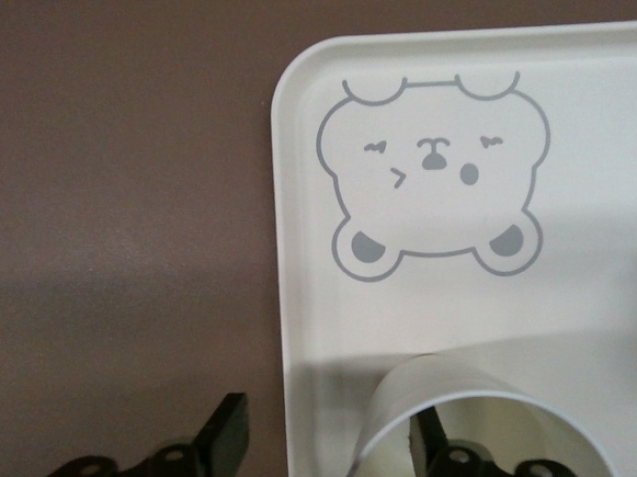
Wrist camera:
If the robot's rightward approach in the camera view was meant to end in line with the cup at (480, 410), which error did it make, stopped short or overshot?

stopped short

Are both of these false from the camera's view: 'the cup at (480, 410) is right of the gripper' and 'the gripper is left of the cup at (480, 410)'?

no

